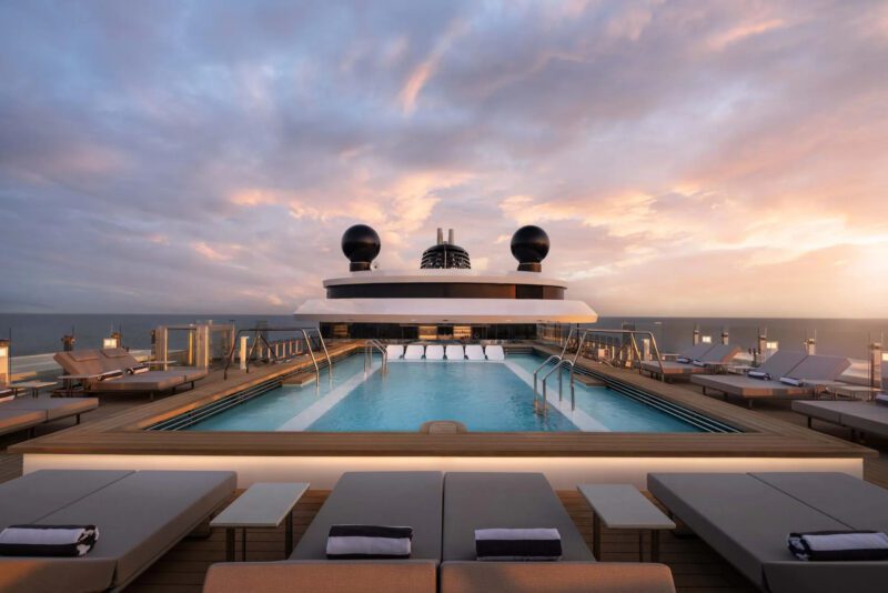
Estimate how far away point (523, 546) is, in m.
1.622
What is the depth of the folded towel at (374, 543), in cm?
163.3
